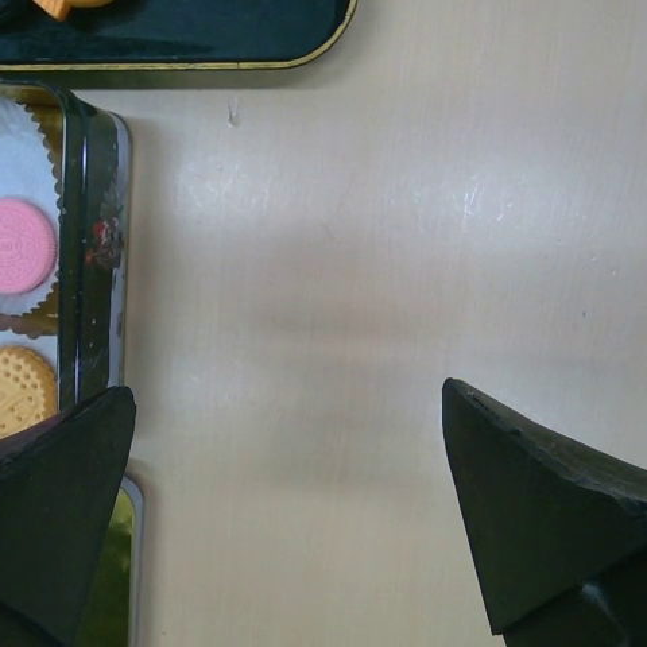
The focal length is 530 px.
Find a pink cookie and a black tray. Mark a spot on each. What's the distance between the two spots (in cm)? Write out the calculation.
Pink cookie: at (10, 239), depth ≈ 24.4 cm
Black tray: at (130, 34), depth ≈ 23.6 cm
Offset in the image plane ≈ 10.7 cm
Depth offset = 24.4 − 23.6 = 0.8 cm
Total distance = √(offset in the image plane² + depth offset²) = √(10.7² + 0.8²) = 10.7 cm
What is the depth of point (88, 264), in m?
0.22
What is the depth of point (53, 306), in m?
0.25
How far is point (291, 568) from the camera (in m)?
0.27
